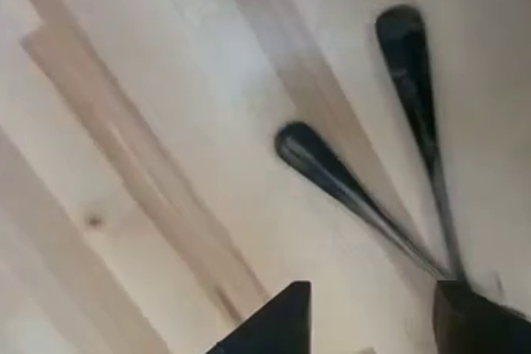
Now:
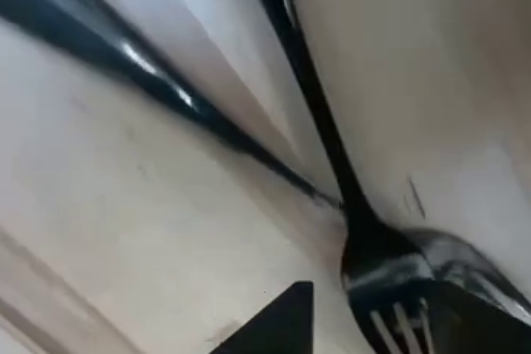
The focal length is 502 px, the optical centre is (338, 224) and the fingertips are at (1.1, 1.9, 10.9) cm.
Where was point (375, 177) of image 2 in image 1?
[474, 269]
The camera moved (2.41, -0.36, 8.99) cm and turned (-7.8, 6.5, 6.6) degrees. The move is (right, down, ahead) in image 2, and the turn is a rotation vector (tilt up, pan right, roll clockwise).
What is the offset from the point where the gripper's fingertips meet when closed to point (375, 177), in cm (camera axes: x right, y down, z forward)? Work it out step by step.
Match in image 1: (474, 269)
Lens distortion: small
Corrected for the turn = (474, 269) rotated by (7.8, -6.5, -6.6) degrees = (415, 188)
Shift in x = 415 - 375 = 40 px
Pixels from centre = 415 - 338 = 77 px
Depth = (focal length * move right - pixels from centre * move ahead) / shift = (502 * 2.41 - 77 * 8.99) / 40 = (1209.82 - 692.23) / 40 = 517.59 / 40 = 12.9 cm
Right of the camera = (x - centre x) * depth / focal length = (375 - 338) * 12.9 / 502 = 1.0 cm
Down from the camera = (y - centre y) * depth / focal length = (177 - 224) * 12.9 / 502 = -1.2 cm
From the fingertips = (right, down, depth) - fingertips = (1.0, -1.2, 12.9) - (1.1, 1.9, 10.9) = (-0.1, -3.1, 2.0) cm
Would the fingertips close on that exact spot? no
